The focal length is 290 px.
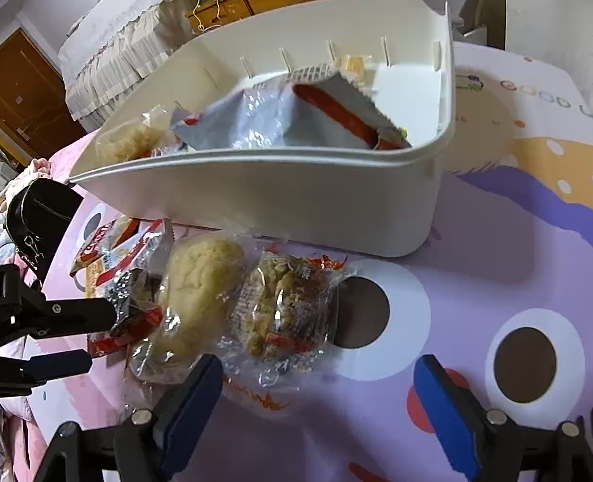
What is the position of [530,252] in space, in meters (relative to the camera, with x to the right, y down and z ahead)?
(0.135, 0.001, 0.127)

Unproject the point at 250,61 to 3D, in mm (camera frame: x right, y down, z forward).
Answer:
(-63, -234, 317)

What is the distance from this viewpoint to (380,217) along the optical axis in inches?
4.55

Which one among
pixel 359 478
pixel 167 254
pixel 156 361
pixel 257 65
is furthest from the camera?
pixel 257 65

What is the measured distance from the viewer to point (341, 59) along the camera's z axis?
0.267 metres

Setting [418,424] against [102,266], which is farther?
[102,266]

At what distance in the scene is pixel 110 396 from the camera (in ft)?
0.586

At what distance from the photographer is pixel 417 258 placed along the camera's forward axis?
0.496ft

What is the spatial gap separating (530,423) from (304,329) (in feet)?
0.430

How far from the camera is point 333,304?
0.154 meters

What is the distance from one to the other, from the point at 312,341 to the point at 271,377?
3.1cm

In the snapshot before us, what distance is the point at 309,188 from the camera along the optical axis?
112 millimetres

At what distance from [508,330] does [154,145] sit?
12.46 inches

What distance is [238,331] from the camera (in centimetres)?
14.1

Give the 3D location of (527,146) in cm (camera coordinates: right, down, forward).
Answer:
(17.3, -8.1, 16.1)

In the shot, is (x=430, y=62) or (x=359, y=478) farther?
(x=430, y=62)

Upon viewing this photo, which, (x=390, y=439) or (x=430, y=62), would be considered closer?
(x=390, y=439)

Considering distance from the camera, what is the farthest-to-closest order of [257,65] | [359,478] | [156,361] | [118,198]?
[257,65]
[118,198]
[156,361]
[359,478]

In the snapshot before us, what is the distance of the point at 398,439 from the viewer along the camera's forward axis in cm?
10.8

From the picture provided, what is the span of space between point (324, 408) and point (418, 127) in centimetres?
20.4

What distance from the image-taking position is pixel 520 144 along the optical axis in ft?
0.539

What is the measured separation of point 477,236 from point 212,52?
375 millimetres

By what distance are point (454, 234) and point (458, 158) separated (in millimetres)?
65
